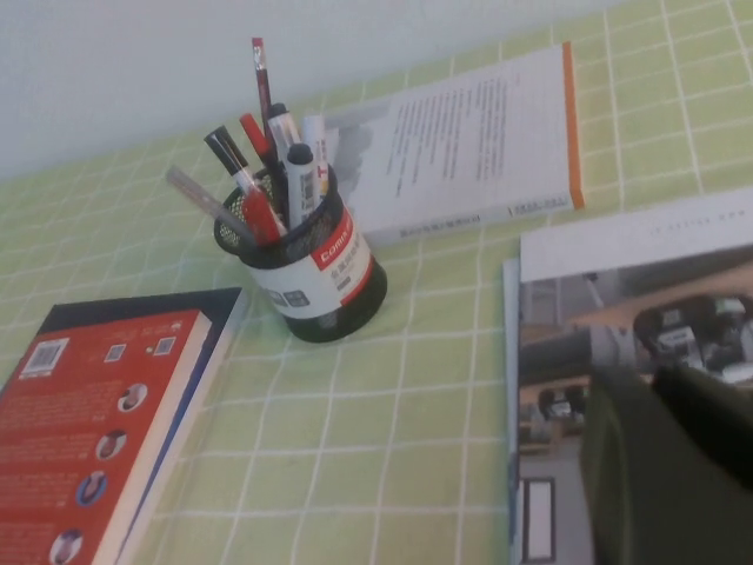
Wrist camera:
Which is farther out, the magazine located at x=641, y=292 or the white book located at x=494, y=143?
white book
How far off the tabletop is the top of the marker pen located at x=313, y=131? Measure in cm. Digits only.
13.9
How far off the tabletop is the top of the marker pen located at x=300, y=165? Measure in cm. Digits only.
14.0
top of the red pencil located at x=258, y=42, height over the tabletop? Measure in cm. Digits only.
17.3
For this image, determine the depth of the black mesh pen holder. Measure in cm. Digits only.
47.1
